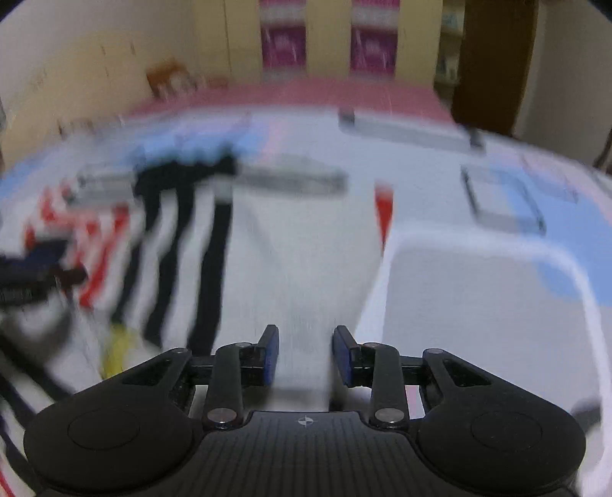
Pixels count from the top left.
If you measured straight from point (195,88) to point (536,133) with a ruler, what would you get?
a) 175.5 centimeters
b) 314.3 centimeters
b

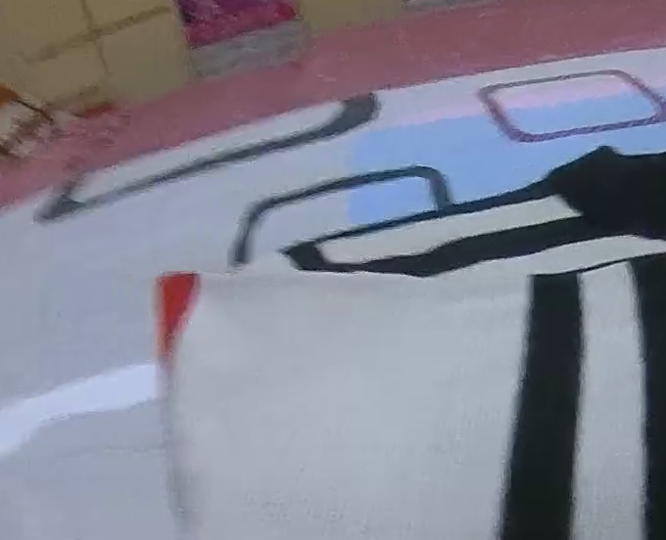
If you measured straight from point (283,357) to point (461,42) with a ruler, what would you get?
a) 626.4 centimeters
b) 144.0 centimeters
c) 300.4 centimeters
b

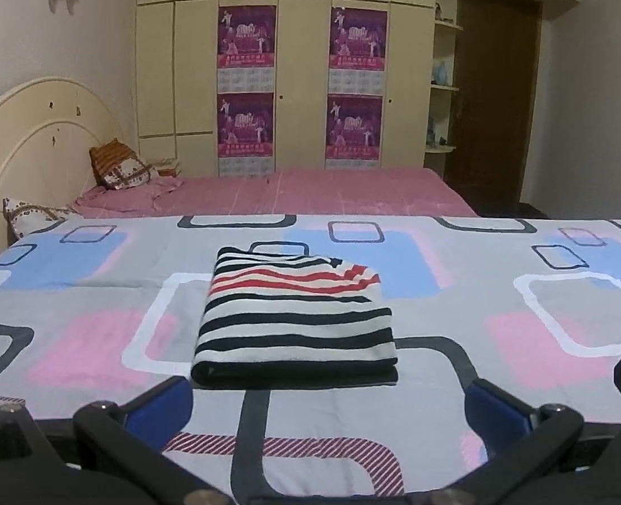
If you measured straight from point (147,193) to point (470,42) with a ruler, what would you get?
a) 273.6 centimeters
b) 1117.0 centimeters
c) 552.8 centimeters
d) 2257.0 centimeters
a

